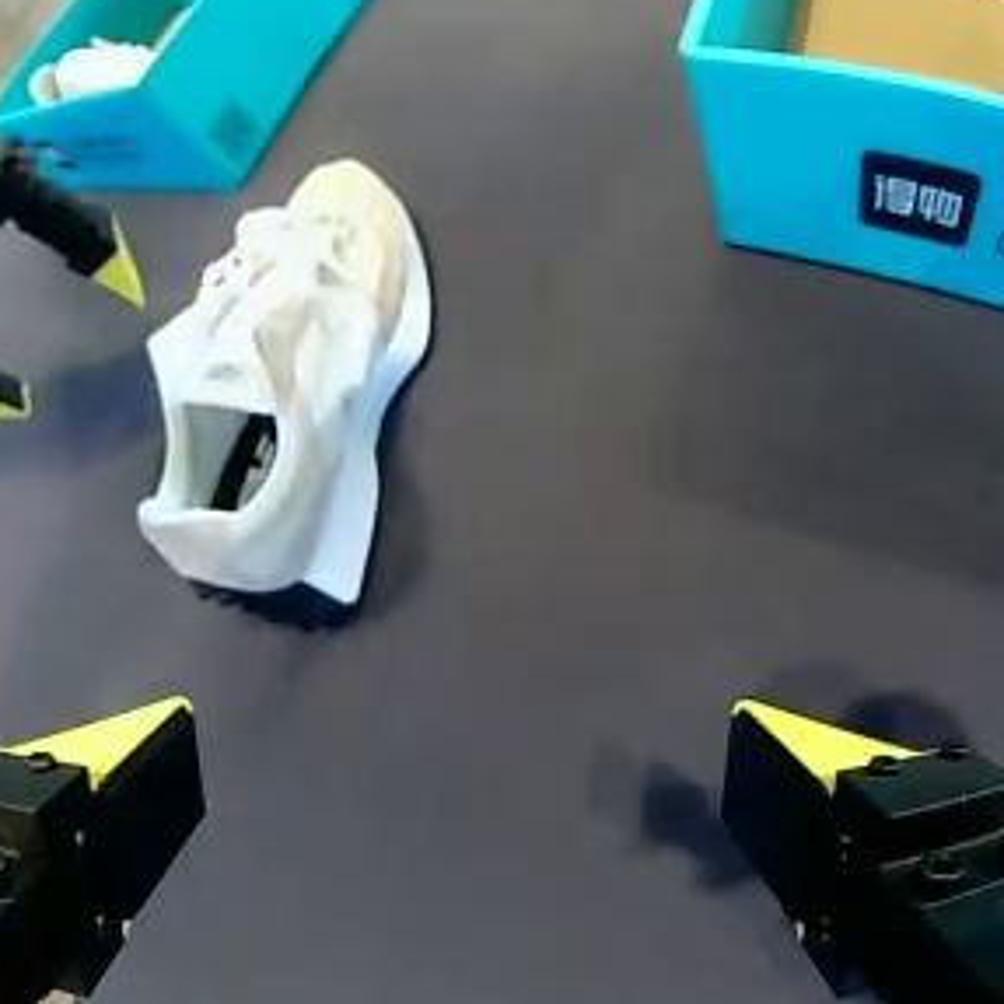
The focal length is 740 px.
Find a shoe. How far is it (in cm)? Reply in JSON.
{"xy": [292, 372], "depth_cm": 36.0}
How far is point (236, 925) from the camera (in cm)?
35.8
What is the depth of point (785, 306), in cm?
35.8
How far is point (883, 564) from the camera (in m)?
0.297
